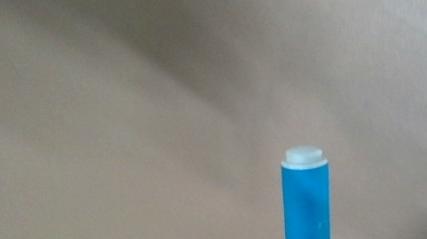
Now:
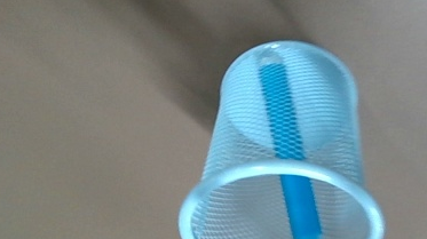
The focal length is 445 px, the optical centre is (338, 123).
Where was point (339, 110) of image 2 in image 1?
out of view
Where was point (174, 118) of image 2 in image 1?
out of view
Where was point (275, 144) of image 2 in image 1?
out of view
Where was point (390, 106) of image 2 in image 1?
out of view
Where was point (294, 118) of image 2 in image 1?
out of view
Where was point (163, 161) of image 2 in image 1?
out of view
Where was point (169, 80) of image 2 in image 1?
out of view
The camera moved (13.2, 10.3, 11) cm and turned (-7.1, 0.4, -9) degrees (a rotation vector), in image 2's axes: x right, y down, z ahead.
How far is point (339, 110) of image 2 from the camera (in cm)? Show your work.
In image 1: out of view, so can't triangulate
Estimated depth ≈ 20.6 cm
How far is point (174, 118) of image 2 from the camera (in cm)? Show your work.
In image 1: out of view, so can't triangulate
Estimated depth ≈ 26.8 cm
